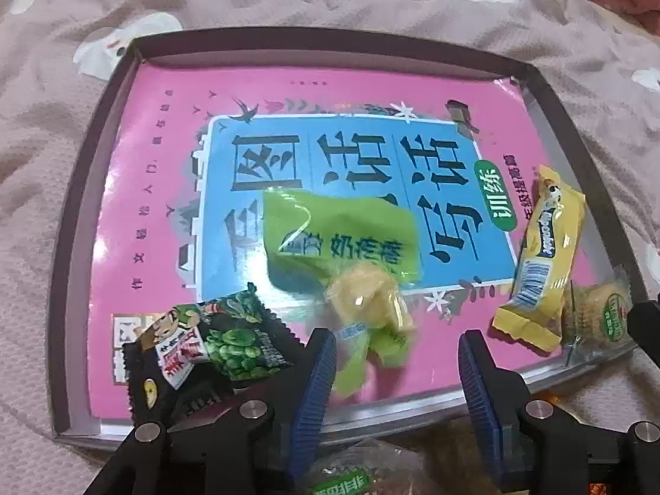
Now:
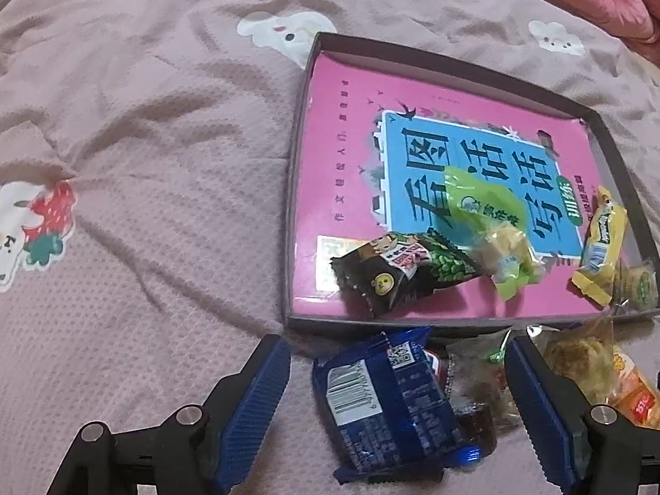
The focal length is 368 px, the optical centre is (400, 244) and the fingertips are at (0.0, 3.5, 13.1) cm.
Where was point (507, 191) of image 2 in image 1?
[382, 202]
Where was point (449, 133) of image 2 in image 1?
[303, 129]
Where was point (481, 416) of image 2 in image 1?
out of view
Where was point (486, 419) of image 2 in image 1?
out of view
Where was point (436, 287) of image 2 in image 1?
[235, 387]
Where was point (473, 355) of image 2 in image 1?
[306, 492]
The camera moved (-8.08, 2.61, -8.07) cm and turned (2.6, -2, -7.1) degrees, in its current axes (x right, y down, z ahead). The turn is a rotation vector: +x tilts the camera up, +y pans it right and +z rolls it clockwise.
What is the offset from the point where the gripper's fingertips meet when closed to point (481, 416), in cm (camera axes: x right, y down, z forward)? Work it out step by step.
In image 1: out of view, so can't triangulate
Estimated depth ≈ 17.8 cm
Right of the camera ≈ 4.3 cm
Down from the camera ≈ 9.2 cm
Offset = (right, down, depth) - fingertips = (4.3, 9.2, 17.8) - (0.0, 3.5, 13.1) = (4.3, 5.7, 4.7) cm
Between the fingers? no
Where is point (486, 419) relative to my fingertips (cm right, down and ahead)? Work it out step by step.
In image 1: out of view, so can't triangulate
Estimated depth ≈ 17.9 cm
Right of the camera ≈ 4.7 cm
Down from the camera ≈ 9.4 cm
Offset = (right, down, depth) - fingertips = (4.7, 9.4, 17.9) - (0.0, 3.5, 13.1) = (4.7, 5.9, 4.8) cm
Between the fingers? no
